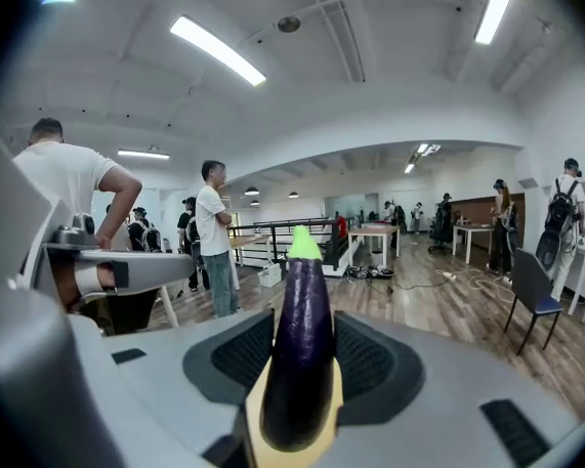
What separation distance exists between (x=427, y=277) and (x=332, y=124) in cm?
318.2

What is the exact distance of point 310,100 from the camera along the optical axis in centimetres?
244.8

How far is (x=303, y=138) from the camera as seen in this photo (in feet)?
8.725

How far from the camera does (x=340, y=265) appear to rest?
296.3cm

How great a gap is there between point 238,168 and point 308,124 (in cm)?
196.2

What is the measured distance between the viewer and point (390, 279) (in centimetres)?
227.1

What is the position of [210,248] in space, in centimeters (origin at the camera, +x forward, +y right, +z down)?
(147.4, -82.5, 14.3)

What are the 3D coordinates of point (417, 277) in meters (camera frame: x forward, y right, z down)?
(2.151, 2.151, 0.753)

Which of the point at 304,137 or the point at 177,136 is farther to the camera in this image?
the point at 177,136

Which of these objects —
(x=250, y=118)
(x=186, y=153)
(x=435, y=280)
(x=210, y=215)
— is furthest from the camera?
(x=186, y=153)

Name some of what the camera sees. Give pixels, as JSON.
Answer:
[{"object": "eggplant", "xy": [300, 350]}]

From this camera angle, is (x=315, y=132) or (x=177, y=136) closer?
(x=315, y=132)

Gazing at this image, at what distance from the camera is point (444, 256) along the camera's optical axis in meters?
2.785

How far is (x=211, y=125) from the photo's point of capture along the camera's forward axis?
3412 mm

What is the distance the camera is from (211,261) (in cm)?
150.8

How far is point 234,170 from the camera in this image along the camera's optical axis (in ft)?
11.959

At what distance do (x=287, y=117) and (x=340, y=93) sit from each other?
3.747 ft

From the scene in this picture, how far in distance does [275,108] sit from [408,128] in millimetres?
2664
